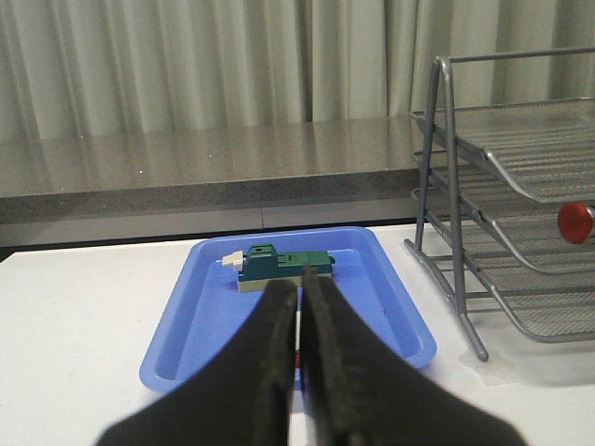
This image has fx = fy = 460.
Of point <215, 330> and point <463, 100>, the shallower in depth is point <215, 330>.
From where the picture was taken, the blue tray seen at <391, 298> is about 49.5 centimetres away.
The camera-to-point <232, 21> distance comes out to 113.5 centimetres.
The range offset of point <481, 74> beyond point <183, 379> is 80.8 centimetres.
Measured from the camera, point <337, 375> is 7.0 centimetres away.
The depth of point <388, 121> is 115.1 centimetres.
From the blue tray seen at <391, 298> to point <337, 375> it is 43.9 centimetres.
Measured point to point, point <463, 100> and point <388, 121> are 28.3 centimetres apart.
